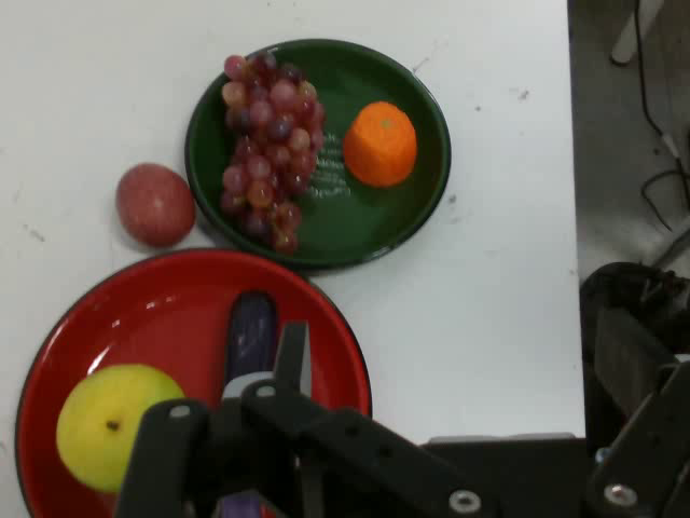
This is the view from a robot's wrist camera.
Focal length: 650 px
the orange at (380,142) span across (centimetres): 6
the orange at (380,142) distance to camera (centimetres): 53
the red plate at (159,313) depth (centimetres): 51
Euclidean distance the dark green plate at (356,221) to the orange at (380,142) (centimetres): 7
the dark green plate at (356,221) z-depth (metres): 0.55
